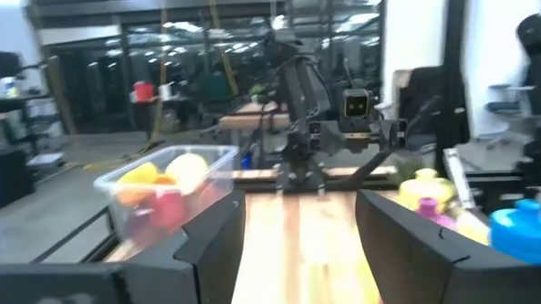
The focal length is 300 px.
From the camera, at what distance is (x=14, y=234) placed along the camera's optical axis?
2.376m

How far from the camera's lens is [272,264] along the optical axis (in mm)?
496

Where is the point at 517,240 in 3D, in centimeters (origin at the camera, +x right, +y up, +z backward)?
(19.5, -7.0, -22.5)

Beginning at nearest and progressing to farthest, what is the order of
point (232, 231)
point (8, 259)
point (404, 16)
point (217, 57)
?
point (232, 231) → point (8, 259) → point (404, 16) → point (217, 57)

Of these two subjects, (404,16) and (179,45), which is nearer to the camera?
(404,16)

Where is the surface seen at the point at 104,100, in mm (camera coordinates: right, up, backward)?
(-2624, 810, -4709)

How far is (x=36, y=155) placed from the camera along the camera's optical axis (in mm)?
3986

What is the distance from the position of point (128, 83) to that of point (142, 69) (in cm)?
33.4

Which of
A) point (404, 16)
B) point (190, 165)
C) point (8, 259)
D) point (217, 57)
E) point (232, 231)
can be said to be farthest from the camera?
point (217, 57)

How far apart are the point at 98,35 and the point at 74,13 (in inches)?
18.00

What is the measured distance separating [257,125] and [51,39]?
4.423 metres

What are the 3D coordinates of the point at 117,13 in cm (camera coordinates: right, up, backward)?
(-226.1, 205.0, -437.4)

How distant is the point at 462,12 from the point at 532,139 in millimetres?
336

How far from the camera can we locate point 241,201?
9.8 cm

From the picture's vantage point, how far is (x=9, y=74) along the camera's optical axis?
3.772 meters

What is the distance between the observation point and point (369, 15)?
384.9 cm

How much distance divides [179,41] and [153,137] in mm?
1472

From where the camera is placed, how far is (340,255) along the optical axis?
0.506 metres

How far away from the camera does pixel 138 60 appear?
14.736 ft

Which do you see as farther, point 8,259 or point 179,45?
point 179,45

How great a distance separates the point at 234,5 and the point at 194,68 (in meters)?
1.072

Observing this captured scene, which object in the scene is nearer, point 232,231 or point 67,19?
point 232,231

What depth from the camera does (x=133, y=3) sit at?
4.311 metres
